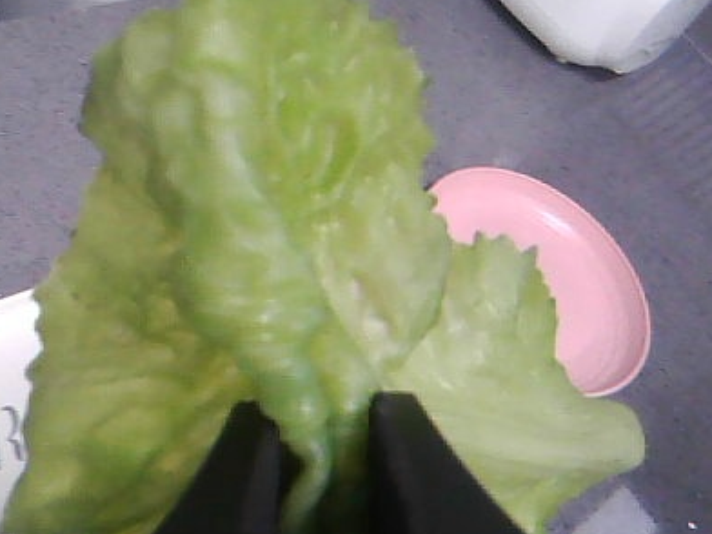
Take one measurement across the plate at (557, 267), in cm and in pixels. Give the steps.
Real span ~ 19.2 cm
Endpoints: (474, 167), (640, 367)
Span in the image = sqrt((640 - 474)**2 + (367 - 167)**2) = 260 px
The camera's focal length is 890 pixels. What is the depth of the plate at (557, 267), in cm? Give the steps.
Distance = focal length * real span / span in the image = 890 * 19.2 / 260 = 65.7 cm
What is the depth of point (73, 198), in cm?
55.5
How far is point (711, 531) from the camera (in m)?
0.612
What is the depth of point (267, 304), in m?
0.107
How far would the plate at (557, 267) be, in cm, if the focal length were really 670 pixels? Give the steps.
Distance = focal length * real span / span in the image = 670 * 19.2 / 260 = 49.5 cm
